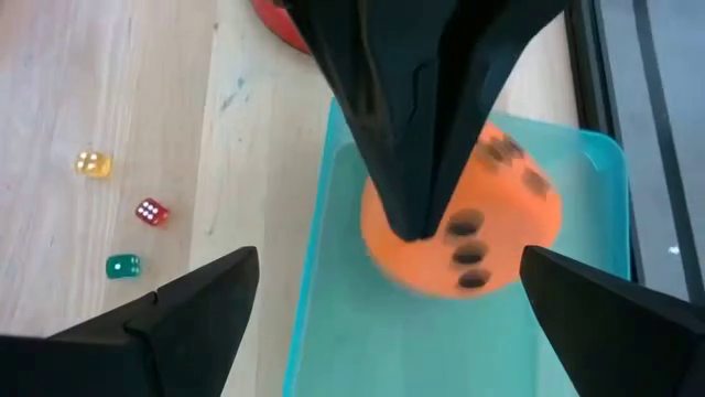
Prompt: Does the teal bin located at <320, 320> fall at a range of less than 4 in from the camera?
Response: No.

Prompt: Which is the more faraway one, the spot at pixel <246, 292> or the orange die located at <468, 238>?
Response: The orange die located at <468, 238>.

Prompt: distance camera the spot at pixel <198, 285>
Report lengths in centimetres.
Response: 7.7 cm.

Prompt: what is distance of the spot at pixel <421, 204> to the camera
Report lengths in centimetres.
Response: 10.6 cm.

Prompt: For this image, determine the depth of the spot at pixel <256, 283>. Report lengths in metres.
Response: 0.105 m.

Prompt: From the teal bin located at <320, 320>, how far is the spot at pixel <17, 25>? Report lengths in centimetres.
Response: 29.0 cm.

